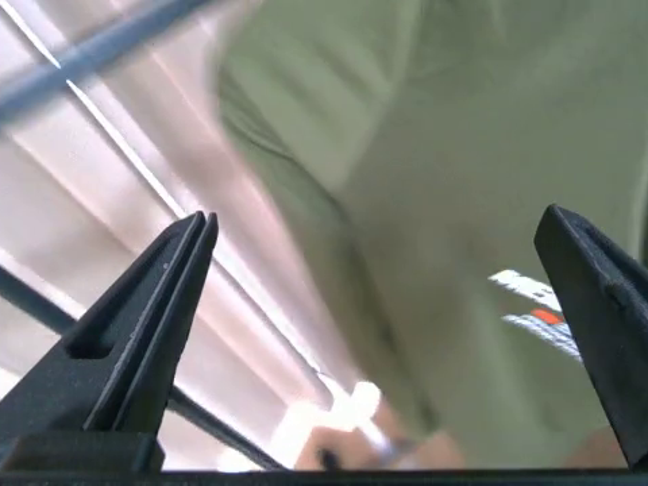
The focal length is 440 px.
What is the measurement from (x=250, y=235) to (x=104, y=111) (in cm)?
28.7

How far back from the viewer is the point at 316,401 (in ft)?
3.678

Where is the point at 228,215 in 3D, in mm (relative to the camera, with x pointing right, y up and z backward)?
(-151, 45, -705)

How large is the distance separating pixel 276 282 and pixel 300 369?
0.285 metres

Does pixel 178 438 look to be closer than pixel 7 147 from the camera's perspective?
No

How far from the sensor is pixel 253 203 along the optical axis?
709 mm

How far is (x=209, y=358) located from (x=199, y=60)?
565mm

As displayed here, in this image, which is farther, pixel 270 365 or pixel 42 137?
pixel 270 365

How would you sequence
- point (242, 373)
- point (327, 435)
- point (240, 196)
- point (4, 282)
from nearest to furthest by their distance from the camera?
point (4, 282) → point (240, 196) → point (242, 373) → point (327, 435)

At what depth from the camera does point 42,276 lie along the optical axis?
640 mm

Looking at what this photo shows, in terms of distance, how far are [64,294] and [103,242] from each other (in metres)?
0.110

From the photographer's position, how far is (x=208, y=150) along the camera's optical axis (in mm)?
630

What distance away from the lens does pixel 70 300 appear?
26.75 inches

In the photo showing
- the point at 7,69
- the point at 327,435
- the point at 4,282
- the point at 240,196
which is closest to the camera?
the point at 4,282

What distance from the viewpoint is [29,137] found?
1.743 ft

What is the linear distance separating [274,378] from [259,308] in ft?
0.749

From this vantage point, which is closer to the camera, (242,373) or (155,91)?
(155,91)

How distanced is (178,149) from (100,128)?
98 millimetres

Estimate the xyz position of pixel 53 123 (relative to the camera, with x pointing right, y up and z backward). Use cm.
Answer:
(-32.4, 14.3, -53.2)

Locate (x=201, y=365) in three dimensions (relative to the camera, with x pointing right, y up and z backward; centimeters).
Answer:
(-24.3, -24.5, -88.2)

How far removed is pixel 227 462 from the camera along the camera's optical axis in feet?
3.631

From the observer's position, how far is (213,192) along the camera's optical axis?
672 millimetres

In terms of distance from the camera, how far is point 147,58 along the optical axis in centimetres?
53.6
